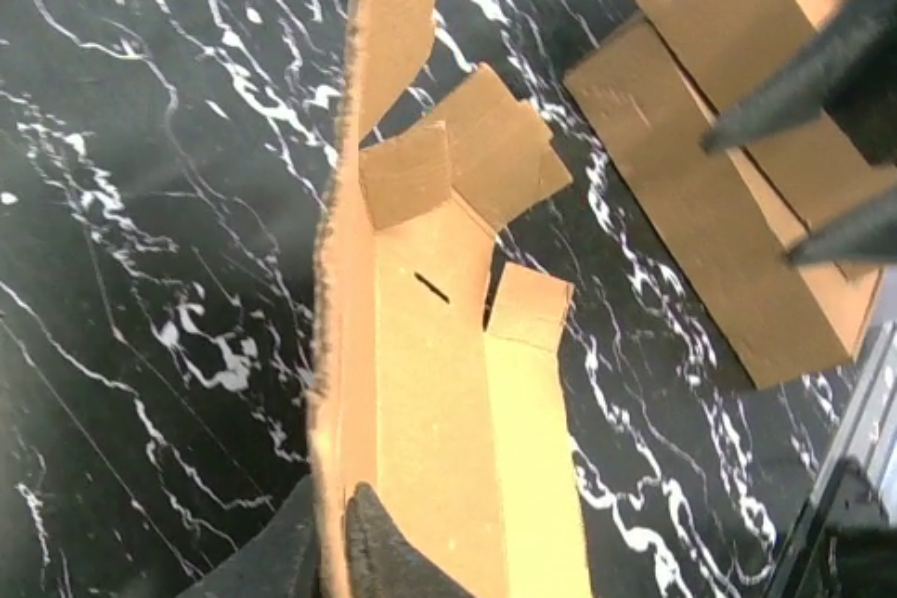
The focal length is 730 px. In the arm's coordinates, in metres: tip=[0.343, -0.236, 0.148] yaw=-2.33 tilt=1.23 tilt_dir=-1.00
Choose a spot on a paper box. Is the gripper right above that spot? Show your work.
Paper box: pixel (736, 13)
Going straight down, the gripper lands at: (130, 545)
Error right in the image ~ 0.274 m
Error up in the image ~ 0.296 m
Image right, in the arm's axes = (cos(yaw), sin(yaw)) = (cos(-2.33), sin(-2.33)) = (-0.688, -0.725)
Image up, in the arm's axes = (-sin(yaw), cos(yaw)) = (0.725, -0.688)
Move = error right * image right + error up * image up = 0.274 * (-0.688, -0.725) + 0.296 * (0.725, -0.688) = (0.026, -0.402) m
New position = tip + move = (0.343, -0.236) + (0.026, -0.402) = (0.369, -0.638) m
Length of the move = sqrt(0.026**2 + (-0.402)**2) = 0.403 m
Lined up (within 0.02 m)? 0.403 >= 0.02, so no
